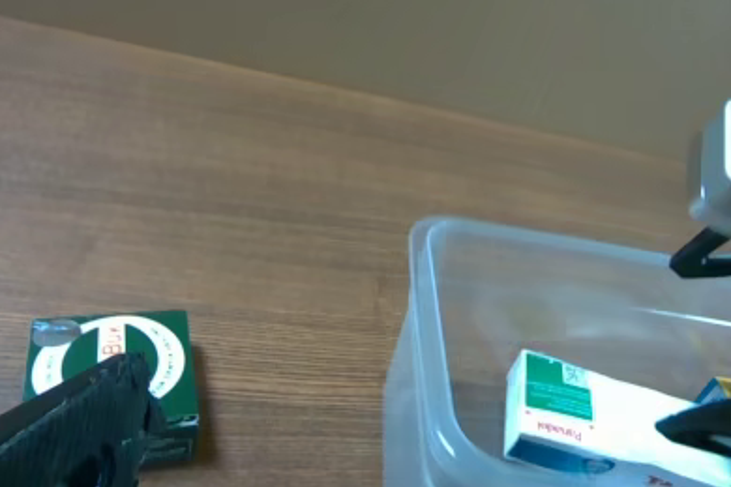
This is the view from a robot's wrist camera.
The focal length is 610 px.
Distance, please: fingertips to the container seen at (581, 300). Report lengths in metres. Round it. 0.24 metres.
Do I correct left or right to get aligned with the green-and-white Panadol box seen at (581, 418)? Right.
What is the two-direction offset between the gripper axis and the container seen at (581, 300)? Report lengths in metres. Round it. Right by 0.07 metres, down by 0.13 metres.
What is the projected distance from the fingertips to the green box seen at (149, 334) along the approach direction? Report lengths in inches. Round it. 5 inches.
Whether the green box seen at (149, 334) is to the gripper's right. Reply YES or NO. NO.
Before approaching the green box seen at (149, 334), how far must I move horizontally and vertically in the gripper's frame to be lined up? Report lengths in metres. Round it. Left by 0.13 metres, down by 0.11 metres.
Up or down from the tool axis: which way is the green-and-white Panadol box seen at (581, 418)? Down.
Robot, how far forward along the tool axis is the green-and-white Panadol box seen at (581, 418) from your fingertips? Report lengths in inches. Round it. 6 inches.
